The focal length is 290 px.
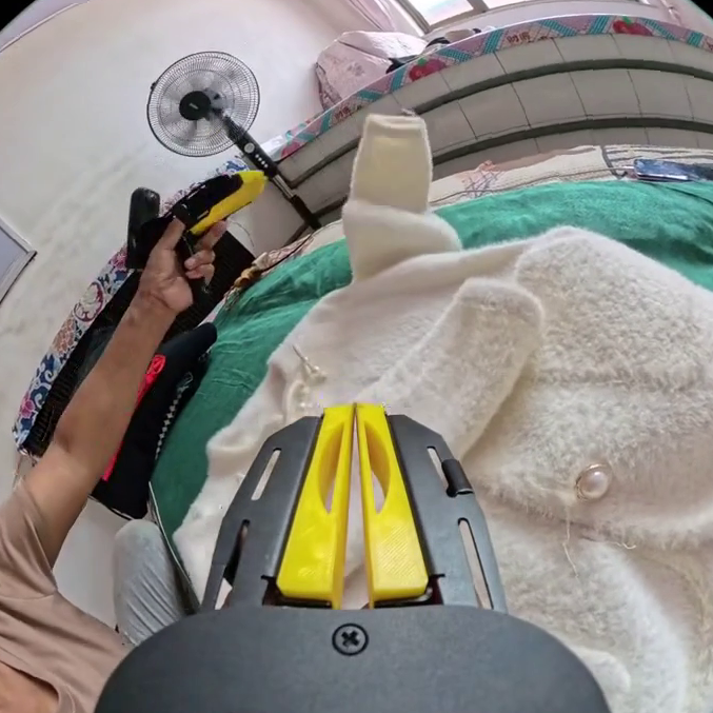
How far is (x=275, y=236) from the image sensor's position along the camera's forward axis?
1.562 m

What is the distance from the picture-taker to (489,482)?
6.72 inches

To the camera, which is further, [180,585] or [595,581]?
[180,585]

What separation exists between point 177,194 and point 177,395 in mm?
1032

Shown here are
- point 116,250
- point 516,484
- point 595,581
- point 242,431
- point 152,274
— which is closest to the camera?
point 595,581

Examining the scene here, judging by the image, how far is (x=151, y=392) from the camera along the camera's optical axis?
2.110 feet

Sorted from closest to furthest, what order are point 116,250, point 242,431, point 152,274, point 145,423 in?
point 152,274, point 242,431, point 145,423, point 116,250

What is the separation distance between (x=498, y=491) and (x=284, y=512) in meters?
0.153

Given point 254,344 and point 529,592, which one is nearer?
point 529,592

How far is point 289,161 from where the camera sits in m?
1.404

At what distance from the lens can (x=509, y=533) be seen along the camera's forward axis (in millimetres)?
141

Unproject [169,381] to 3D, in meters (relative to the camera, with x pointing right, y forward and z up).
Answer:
(-0.490, 0.681, -0.048)

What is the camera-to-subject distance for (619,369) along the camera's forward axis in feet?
0.458

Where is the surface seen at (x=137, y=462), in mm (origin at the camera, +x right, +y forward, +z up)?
(-556, 586, -241)

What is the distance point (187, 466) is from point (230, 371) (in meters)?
0.235

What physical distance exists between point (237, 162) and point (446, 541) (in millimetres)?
1790

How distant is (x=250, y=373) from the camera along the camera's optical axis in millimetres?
568

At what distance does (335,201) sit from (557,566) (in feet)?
5.764

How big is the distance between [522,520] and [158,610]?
55.2 cm

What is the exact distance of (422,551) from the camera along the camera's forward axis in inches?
2.29

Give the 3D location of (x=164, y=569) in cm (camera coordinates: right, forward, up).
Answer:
(-33.7, 35.1, -34.6)

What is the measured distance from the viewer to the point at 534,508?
0.461 ft

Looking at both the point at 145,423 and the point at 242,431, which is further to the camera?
the point at 145,423
